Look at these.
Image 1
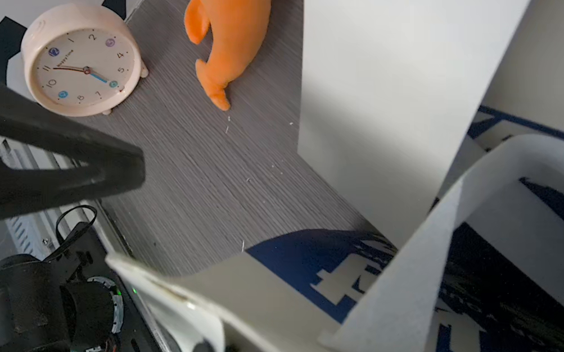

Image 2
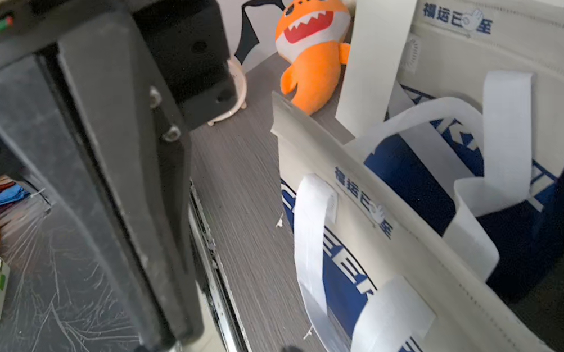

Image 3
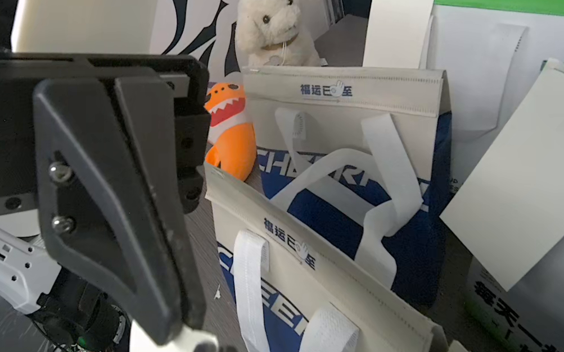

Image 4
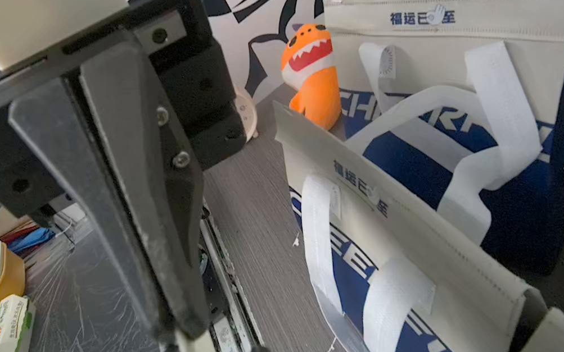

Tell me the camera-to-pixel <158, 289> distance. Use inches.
3.6 inches
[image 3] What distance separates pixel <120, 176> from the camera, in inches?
4.2 inches
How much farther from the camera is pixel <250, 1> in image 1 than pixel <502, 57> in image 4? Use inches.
3.0 inches
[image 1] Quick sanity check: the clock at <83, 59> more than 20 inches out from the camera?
No
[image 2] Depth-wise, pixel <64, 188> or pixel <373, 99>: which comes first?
Pixel <64, 188>
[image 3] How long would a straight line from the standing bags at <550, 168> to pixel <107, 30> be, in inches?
11.0 inches
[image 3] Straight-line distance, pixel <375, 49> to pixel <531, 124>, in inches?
8.8 inches
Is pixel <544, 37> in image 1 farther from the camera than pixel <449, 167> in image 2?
No
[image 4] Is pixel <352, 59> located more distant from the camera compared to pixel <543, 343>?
Yes
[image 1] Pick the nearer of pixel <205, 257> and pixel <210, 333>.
Pixel <210, 333>
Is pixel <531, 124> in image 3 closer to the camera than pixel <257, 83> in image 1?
Yes
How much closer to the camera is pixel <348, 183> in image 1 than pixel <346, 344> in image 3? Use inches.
2.8 inches
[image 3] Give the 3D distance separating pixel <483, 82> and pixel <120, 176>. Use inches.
15.6 inches
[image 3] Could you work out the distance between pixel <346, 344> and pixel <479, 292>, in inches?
8.8 inches
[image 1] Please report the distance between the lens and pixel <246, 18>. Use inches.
14.1 inches
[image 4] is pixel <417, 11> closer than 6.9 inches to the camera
No
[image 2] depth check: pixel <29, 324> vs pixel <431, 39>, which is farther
Pixel <29, 324>
